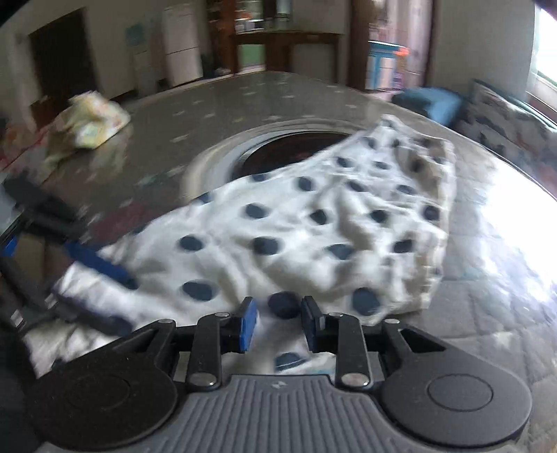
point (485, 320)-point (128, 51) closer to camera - Point (485, 320)
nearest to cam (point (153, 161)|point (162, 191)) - Point (162, 191)
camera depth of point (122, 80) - 335.2cm
